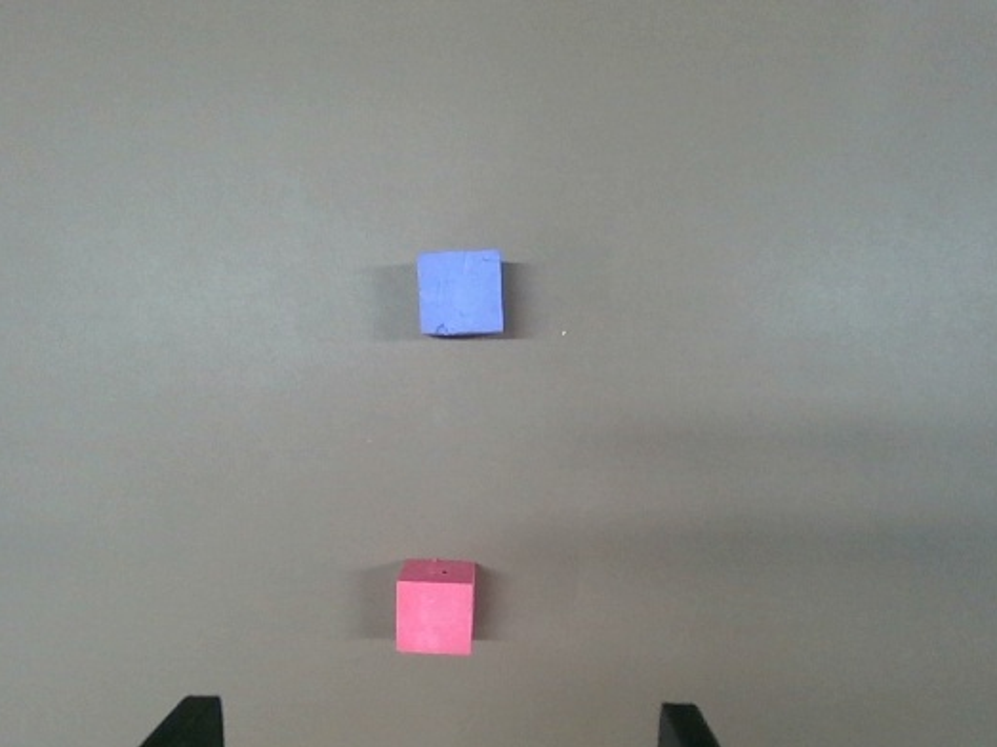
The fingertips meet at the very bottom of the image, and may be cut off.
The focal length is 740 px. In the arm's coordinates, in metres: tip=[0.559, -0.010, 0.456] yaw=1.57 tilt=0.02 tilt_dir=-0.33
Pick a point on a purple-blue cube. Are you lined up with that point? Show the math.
Purple-blue cube: at (458, 281)
Where the gripper would land: (480, 479)
Error right in the image ≈ -0.011 m
Error up in the image ≈ 0.156 m
Image right, in the arm's axes = (cos(yaw), sin(yaw)) = (cos(1.57), sin(1.57)) = (0.001, 1.000)
Image up, in the arm's axes = (-sin(yaw), cos(yaw)) = (-1.000, 0.001)
Move = error right · image right + error up · image up = -0.011 · (0.001, 1.000) + 0.156 · (-1.000, 0.001) = (-0.156, -0.011) m
New position = tip + move = (0.559, -0.010) + (-0.156, -0.011) = (0.403, -0.021) m
Length of the move = √((-0.156)² + (-0.011)²) = 0.156 m
Lined up (within 0.02 m)? 0.156 ≥ 0.02, so no
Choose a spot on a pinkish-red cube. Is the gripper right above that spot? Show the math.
Pinkish-red cube: at (433, 585)
Where the gripper would land: (480, 479)
Error right in the image ≈ -0.037 m
Error up in the image ≈ -0.076 m
Image right, in the arm's axes = (cos(yaw), sin(yaw)) = (cos(1.57), sin(1.57)) = (0.001, 1.000)
Image up, in the arm's axes = (-sin(yaw), cos(yaw)) = (-1.000, 0.001)
Move = error right · image right + error up · image up = -0.037 · (0.001, 1.000) + (-0.076) · (-1.000, 0.001) = (0.076, -0.037) m
New position = tip + move = (0.559, -0.010) + (0.076, -0.037) = (0.635, -0.047) m
Length of the move = √(0.076² + (-0.037)²) = 0.085 m
Lined up (within 0.02 m)? 0.085 ≥ 0.02, so no
